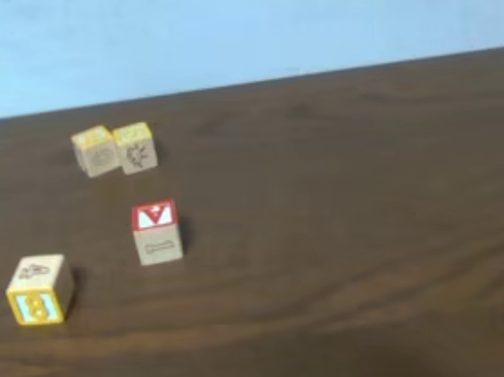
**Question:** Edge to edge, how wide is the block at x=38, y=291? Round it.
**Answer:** Roughly 4cm

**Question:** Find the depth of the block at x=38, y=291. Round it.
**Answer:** Roughly 35cm

